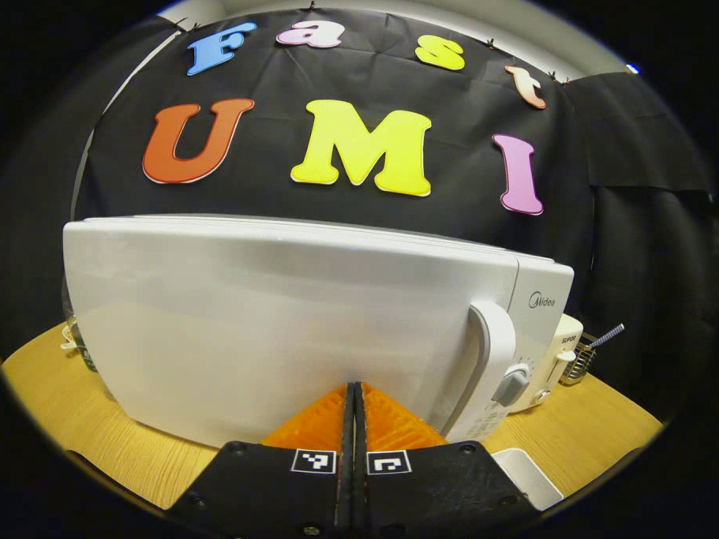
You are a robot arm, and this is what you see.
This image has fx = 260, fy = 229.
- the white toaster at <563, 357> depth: 21.4 centimetres.
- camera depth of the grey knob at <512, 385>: 15.0 centimetres.
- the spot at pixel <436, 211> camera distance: 58.7 centimetres.
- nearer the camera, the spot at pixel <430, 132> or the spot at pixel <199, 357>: The spot at pixel <199, 357>.
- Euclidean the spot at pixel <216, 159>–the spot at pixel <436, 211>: 56.3 centimetres.
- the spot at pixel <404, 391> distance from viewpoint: 14.0 centimetres.
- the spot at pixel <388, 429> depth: 8.8 centimetres.
